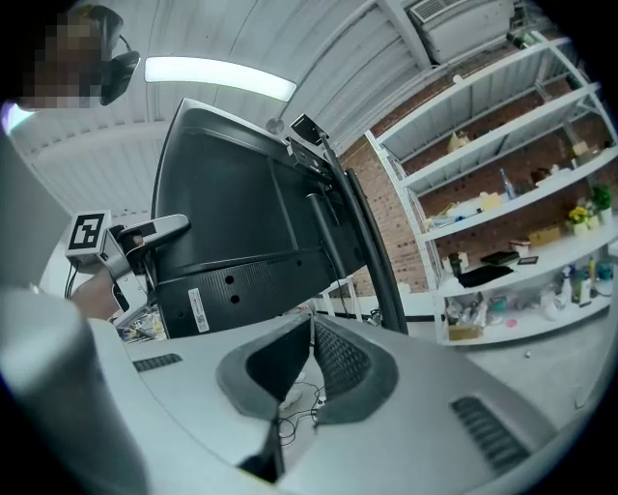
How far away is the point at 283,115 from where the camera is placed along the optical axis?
4.741ft

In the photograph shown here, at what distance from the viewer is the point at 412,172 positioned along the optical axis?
1.305 m

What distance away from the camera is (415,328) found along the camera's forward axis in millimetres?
1339

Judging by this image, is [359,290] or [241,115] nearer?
[241,115]

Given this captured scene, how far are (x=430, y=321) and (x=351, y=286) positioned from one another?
1110 millimetres

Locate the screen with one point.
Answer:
(241, 217)

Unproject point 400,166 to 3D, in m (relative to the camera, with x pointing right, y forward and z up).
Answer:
(0.989, 1.346, 0.866)

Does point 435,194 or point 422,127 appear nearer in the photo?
point 422,127

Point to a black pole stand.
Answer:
(372, 252)

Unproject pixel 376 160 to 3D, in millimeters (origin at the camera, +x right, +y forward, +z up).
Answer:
(832, 1609, 1070)

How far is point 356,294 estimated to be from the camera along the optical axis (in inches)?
85.67

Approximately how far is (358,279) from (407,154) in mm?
1754

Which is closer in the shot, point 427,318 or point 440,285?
point 440,285

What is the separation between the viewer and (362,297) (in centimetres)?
209.3

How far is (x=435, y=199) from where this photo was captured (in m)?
1.171

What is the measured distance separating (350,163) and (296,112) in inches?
39.20

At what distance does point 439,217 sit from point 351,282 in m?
1.408

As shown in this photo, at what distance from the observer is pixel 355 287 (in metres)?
2.174

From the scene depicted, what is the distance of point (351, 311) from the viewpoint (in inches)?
88.80
